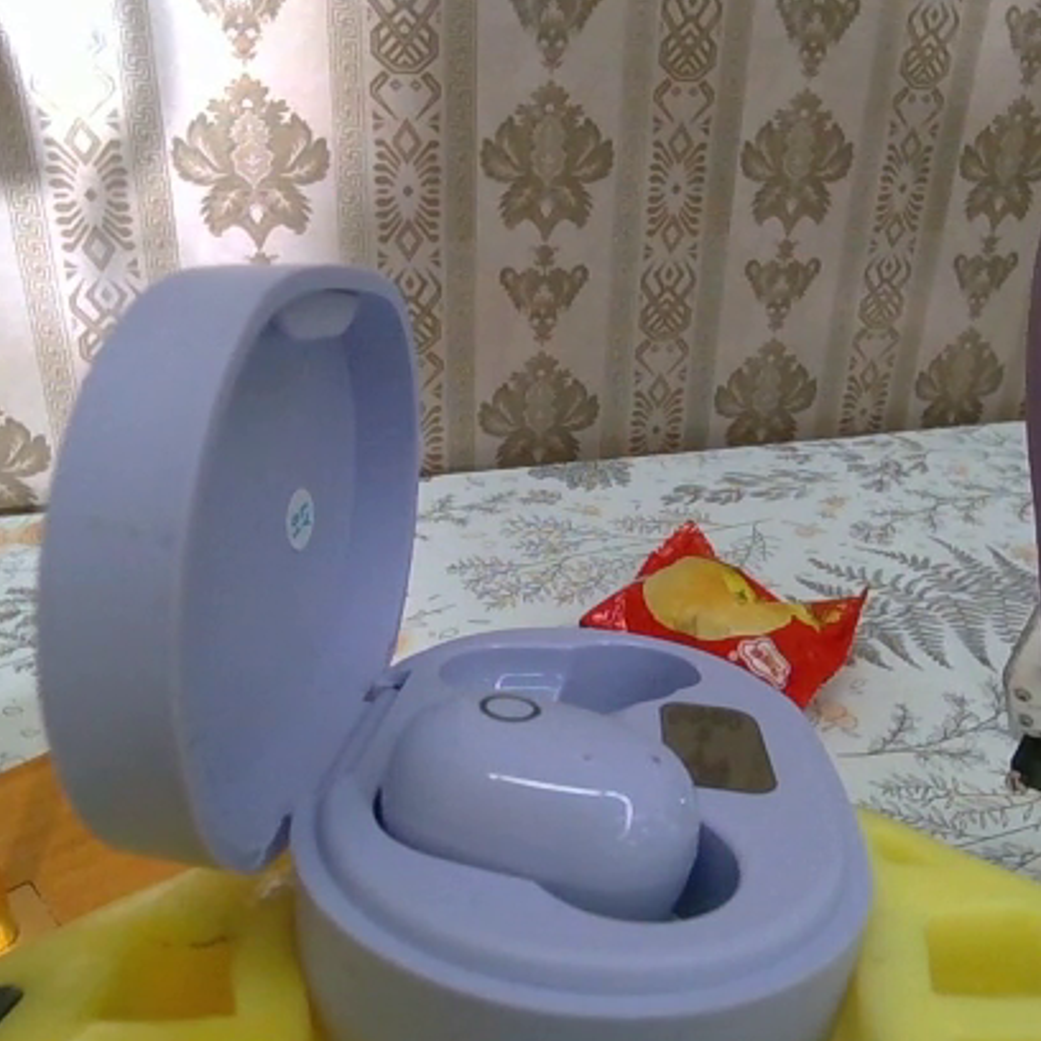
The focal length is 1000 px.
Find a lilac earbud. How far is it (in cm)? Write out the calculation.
Position in the image: (519, 784)
Endpoints: (395, 742), (696, 848)
Span in the image = √((696 − 395)² + (848 − 742)²) = 319 px
Real span ≈ 2.1 cm
Depth = focal length × real span ÷ span in the image = 1000 × 2.1 ÷ 319 = 6.6 cm
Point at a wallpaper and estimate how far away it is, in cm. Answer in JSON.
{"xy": [695, 164], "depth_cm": 52.1}
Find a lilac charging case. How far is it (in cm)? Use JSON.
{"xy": [236, 491], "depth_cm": 7.2}
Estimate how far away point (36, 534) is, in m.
0.457
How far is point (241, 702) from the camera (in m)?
0.070
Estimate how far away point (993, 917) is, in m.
0.067
